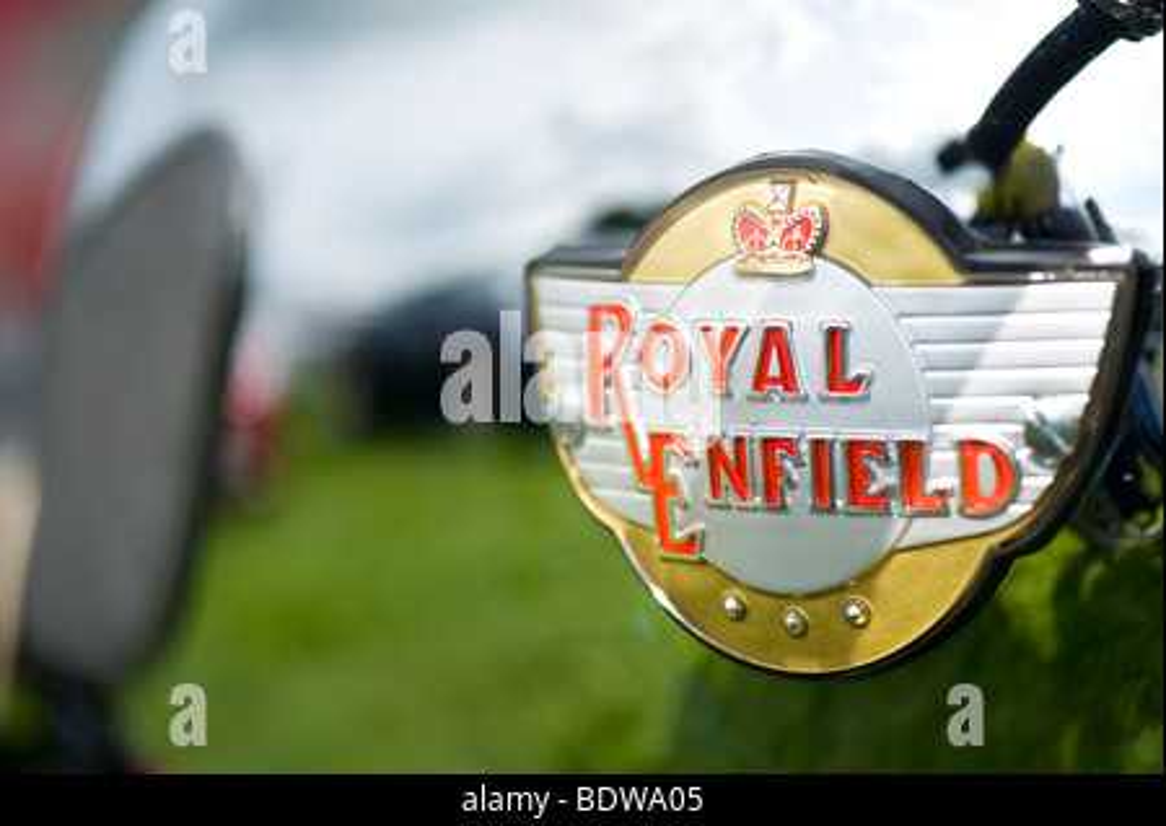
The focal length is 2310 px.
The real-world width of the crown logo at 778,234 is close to 1.9 cm.
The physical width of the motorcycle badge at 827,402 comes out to 12.0 cm.
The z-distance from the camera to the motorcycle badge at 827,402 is 48.0 cm.
